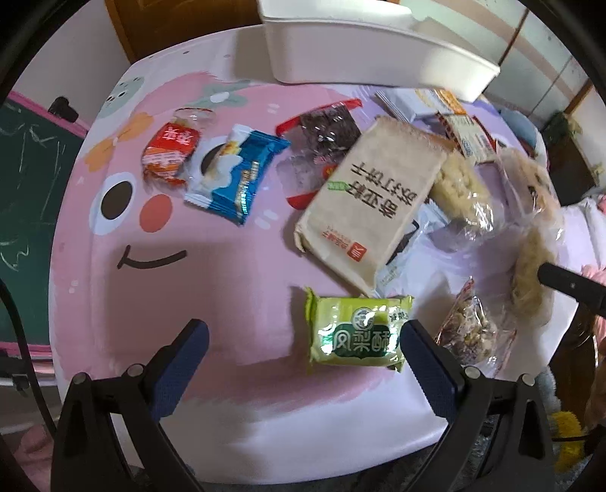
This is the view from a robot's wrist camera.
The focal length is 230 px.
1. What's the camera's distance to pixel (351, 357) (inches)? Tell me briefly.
Around 5 inches.
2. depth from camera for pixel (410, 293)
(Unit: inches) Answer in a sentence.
It's 6 inches away.
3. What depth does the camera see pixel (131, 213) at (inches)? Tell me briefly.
Maybe 6 inches.
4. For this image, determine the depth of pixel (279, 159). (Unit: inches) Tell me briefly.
About 7 inches.
